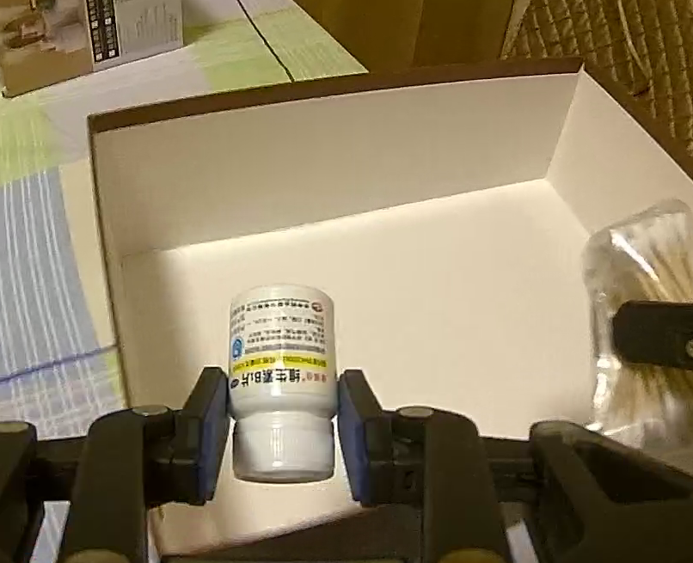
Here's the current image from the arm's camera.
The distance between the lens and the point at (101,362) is 0.368 meters.
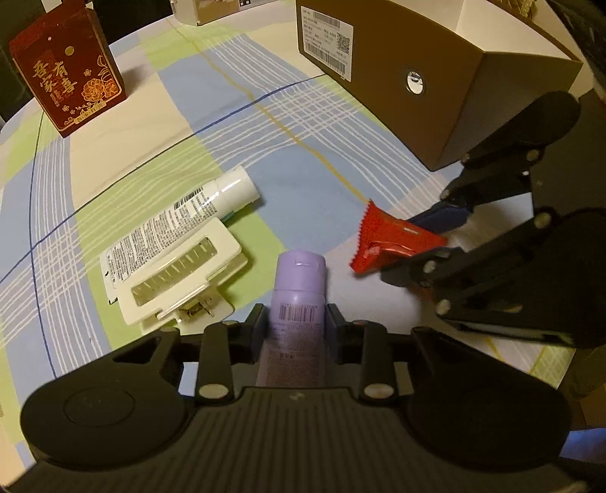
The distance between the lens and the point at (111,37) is 0.853 meters.
